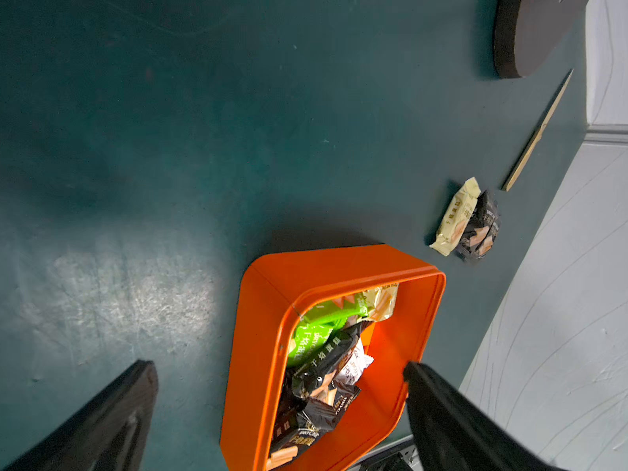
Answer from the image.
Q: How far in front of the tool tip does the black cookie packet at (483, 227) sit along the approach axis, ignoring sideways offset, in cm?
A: 24.8cm
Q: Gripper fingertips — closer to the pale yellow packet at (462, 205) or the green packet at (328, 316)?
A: the green packet
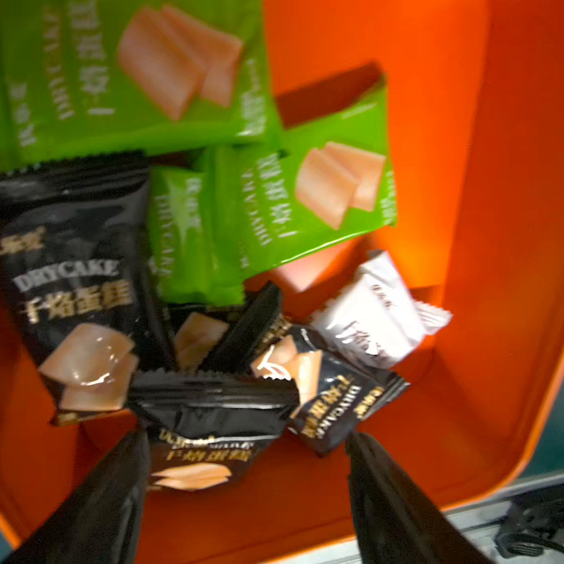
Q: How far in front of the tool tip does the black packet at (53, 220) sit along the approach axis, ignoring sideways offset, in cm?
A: 1.9cm
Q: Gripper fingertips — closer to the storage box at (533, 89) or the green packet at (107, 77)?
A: the green packet
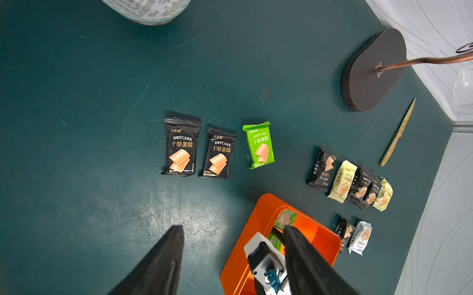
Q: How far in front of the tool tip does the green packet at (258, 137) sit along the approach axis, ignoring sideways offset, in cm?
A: 19.8cm
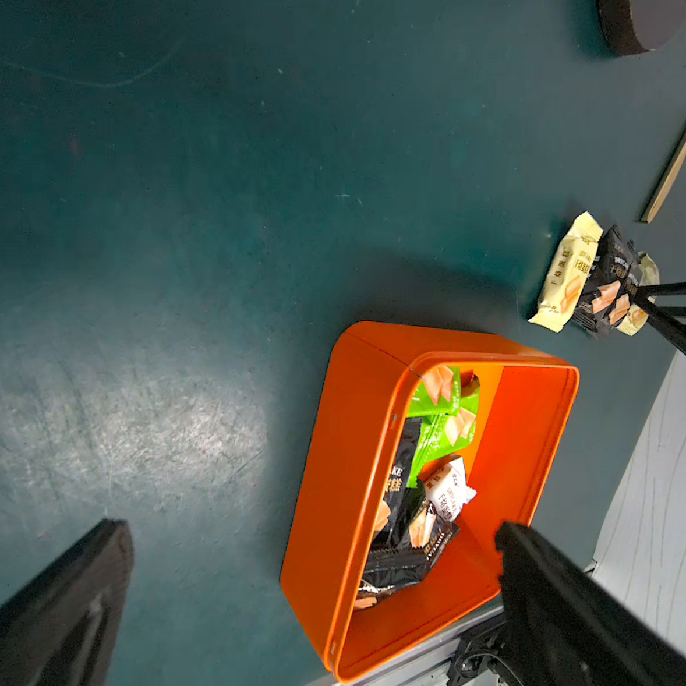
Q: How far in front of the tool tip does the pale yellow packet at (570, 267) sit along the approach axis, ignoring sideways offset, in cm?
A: 23.6cm
